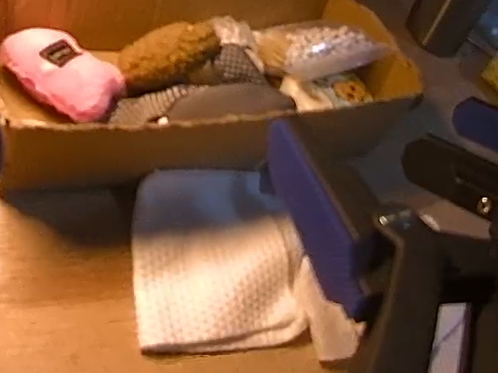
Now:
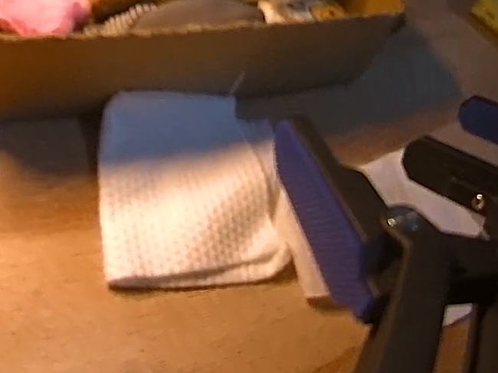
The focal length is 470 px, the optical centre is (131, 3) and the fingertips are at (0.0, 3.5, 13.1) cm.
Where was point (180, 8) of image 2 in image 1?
[217, 94]
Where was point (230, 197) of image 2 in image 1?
[255, 270]
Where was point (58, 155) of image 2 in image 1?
[94, 228]
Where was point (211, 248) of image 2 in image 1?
[236, 317]
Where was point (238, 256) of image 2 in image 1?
[259, 324]
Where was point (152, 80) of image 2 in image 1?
[186, 160]
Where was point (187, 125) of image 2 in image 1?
[216, 201]
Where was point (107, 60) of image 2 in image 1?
[148, 146]
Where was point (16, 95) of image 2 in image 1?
[58, 171]
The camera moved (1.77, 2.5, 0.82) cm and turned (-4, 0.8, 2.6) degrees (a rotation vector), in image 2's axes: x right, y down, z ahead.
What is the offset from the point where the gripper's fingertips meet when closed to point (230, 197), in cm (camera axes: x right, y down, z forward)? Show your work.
In image 1: (255, 270)
Lens distortion: too large to triangulate
Estimated depth ≈ 20.0 cm
Right of the camera ≈ 4.6 cm
Down from the camera ≈ 8.9 cm
Offset = (right, down, depth) - fingertips = (4.6, 8.9, 20.0) - (0.0, 3.5, 13.1) = (4.6, 5.4, 6.9) cm
Between the fingers? no
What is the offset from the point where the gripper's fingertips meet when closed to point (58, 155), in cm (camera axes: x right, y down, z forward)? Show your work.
In image 1: (94, 228)
Lens distortion: large, but it has little effect on this depth
Without the rotation = (94, 228) rotated by (4, -0.8, -2.6) degrees = (98, 191)
Shift in x = 98 - 58 = 40 px
Pixels from centre = 98 - 131 = -33 px
Depth = (focal length × move right - pixels from centre × move ahead) / shift = (470 × 1.77 - (-33) × 0.82) / 40 = (831.9 - (-27.06)) / 40 = 858.96 / 40 = 21.5 cm
Right of the camera ≈ -3.5 cm
Down from the camera ≈ 7.3 cm
Offset = (right, down, depth) - fingertips = (-3.5, 7.3, 21.5) - (0.0, 3.5, 13.1) = (-3.5, 3.8, 8.4) cm
Between the fingers? no
